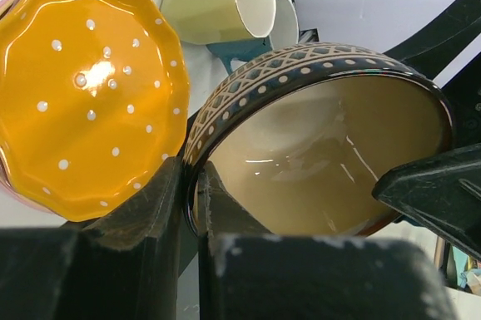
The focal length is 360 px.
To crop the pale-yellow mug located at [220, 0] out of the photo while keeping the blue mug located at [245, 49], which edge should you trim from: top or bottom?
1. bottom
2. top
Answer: 2
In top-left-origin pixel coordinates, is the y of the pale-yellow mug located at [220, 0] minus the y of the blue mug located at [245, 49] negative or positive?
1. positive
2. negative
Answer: 2
